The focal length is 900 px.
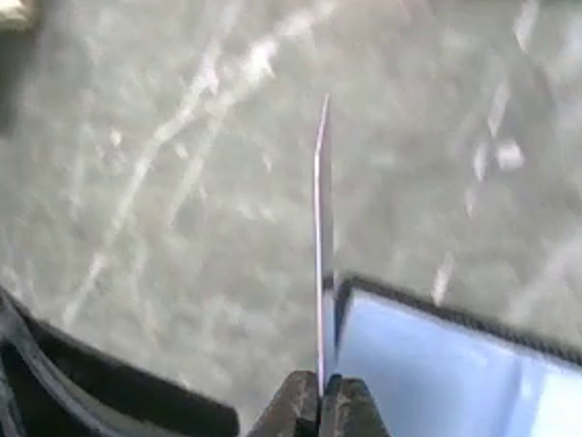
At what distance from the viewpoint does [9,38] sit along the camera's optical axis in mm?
495

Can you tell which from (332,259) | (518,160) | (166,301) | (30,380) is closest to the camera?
(30,380)

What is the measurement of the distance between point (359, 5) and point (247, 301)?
118 millimetres

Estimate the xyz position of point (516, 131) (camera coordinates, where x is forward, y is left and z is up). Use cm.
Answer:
(27.3, -6.9, 2.6)

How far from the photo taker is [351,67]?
32.4 cm

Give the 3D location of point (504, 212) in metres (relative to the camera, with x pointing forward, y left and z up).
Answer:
(0.273, -0.066, 0.002)

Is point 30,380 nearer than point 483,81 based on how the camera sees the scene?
Yes

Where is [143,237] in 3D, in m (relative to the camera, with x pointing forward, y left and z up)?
(0.399, 0.063, -0.009)

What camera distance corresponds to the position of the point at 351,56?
1.065 ft

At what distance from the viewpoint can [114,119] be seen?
42.2 cm

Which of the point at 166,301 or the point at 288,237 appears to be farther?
the point at 166,301

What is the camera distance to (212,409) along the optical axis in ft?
0.977

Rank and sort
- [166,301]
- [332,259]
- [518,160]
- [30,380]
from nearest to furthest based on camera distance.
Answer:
[30,380], [518,160], [332,259], [166,301]

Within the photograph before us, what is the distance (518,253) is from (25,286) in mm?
282

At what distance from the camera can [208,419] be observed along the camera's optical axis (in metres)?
0.295

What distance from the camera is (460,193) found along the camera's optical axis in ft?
0.938

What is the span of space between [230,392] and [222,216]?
7.0cm

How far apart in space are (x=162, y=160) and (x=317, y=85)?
0.299ft

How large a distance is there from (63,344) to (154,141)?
14.3 centimetres

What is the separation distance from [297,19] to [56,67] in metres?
0.164

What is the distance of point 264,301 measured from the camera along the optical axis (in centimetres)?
34.3

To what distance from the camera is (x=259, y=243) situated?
1.141 feet
